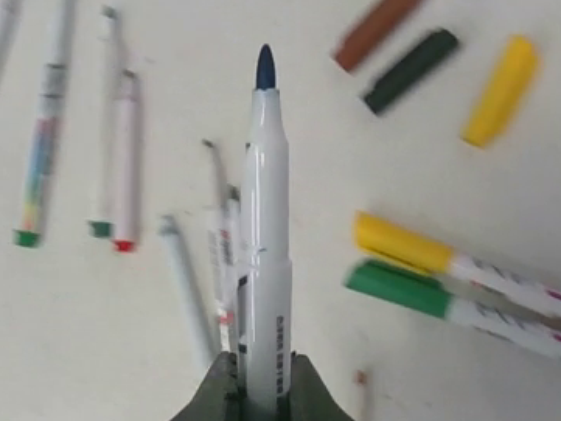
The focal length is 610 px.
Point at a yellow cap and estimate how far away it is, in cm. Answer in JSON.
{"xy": [510, 81], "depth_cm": 22.8}
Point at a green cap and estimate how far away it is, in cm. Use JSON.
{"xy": [379, 280], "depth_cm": 24.1}
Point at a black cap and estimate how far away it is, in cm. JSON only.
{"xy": [434, 50], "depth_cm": 23.6}
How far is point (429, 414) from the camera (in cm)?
24.2
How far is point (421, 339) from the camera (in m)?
0.244
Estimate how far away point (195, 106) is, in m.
0.279
